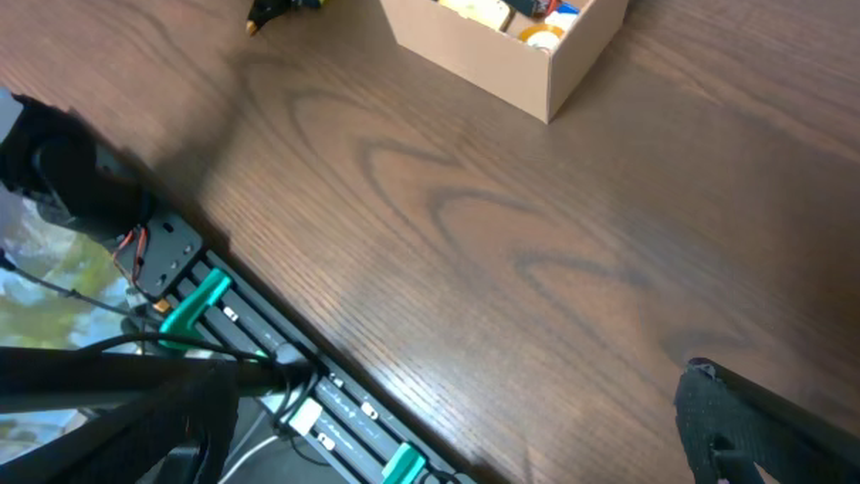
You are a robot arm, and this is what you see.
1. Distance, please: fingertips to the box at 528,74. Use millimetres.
351
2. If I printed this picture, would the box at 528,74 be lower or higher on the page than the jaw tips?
higher
